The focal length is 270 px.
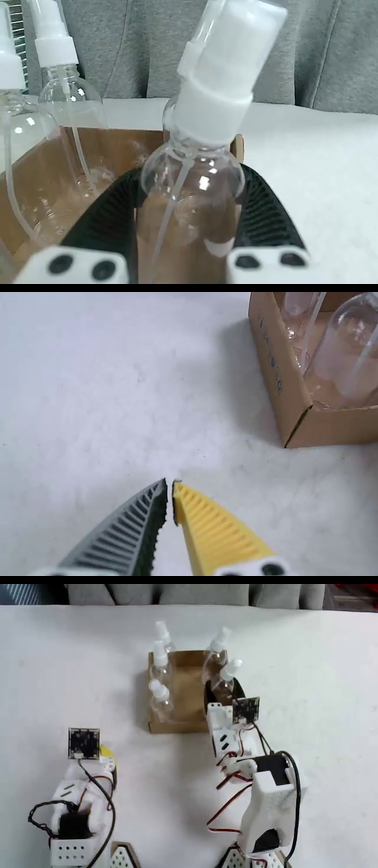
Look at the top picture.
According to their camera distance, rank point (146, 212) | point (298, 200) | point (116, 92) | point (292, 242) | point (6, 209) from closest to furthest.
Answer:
point (292, 242), point (146, 212), point (6, 209), point (298, 200), point (116, 92)

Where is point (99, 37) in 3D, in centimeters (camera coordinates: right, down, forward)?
(-12.2, -13.4, 34.3)

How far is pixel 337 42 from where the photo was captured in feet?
1.00

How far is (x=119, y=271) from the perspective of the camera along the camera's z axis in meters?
0.07

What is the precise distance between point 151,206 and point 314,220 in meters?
0.15

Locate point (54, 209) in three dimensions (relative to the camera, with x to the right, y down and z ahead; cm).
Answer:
(-10.5, 5.0, 20.0)

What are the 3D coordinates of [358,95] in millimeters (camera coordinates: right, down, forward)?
(194, -55, 317)

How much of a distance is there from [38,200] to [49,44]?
0.346 ft

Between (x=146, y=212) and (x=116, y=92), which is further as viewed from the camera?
(x=116, y=92)

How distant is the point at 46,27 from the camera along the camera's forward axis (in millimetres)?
159

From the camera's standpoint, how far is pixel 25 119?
14.0 cm

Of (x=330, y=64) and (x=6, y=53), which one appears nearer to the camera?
(x=6, y=53)

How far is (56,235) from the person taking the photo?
0.18 metres

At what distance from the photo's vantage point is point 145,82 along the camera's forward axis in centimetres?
37.8

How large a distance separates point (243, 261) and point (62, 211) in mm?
170

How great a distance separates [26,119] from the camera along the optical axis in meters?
0.14

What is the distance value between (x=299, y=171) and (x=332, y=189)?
1.28 inches

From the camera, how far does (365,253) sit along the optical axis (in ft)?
0.58

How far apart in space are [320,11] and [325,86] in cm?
8.7

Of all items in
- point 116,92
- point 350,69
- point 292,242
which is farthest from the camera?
point 116,92

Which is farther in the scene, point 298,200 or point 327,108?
point 327,108

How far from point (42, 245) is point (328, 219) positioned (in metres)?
0.21

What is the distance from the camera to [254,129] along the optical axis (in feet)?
1.08
